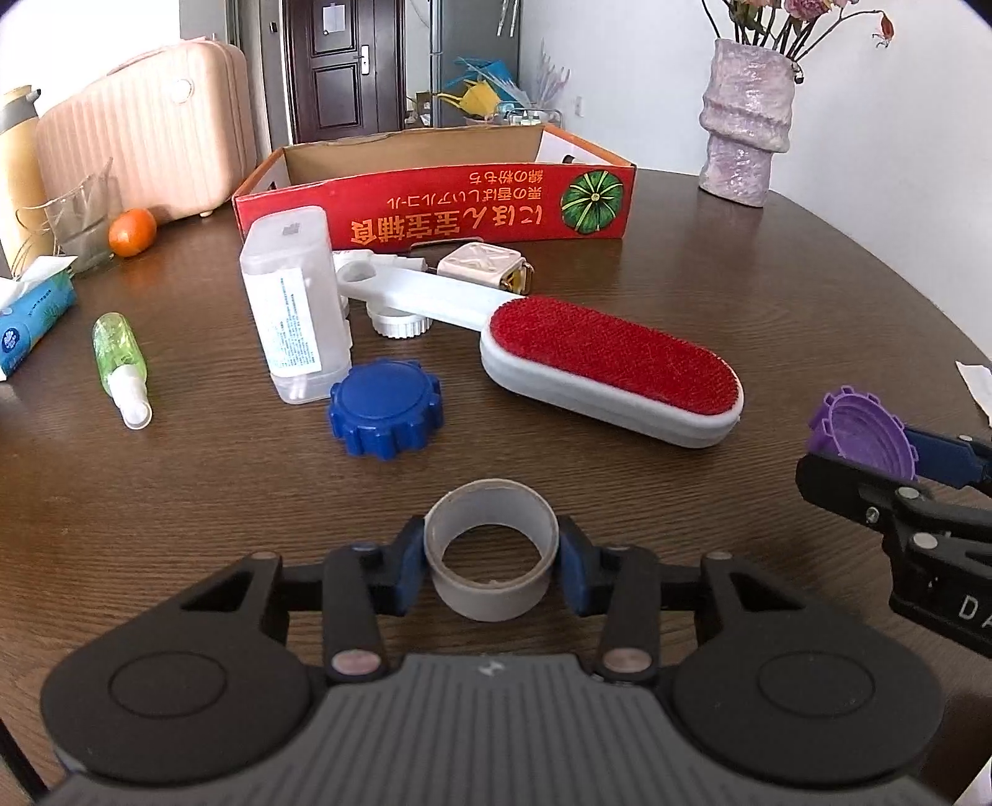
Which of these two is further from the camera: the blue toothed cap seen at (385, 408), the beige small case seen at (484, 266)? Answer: the beige small case
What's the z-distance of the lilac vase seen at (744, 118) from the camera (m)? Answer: 0.461 m
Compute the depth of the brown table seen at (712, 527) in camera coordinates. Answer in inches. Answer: 6.9 in
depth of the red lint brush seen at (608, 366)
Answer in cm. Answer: 20.4 cm
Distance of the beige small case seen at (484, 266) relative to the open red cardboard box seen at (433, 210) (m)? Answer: 0.105 m
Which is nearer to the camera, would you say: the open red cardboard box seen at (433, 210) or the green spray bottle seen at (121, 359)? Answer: the green spray bottle
